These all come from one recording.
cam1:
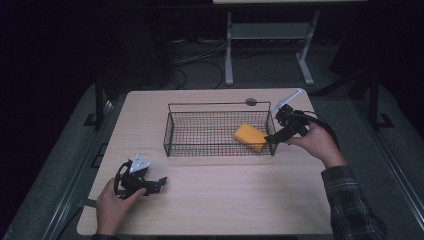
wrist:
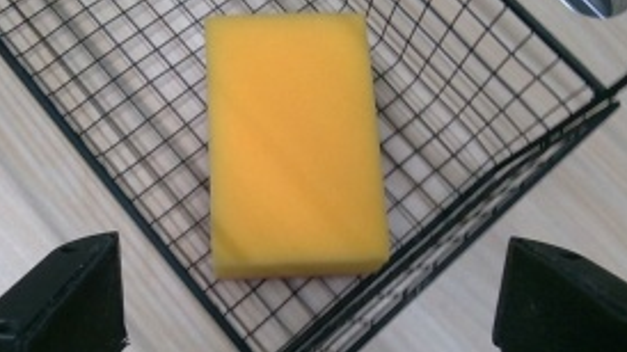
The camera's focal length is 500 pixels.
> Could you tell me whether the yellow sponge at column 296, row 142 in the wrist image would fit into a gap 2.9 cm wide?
No
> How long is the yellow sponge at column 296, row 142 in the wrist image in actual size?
About 11 cm, I think.
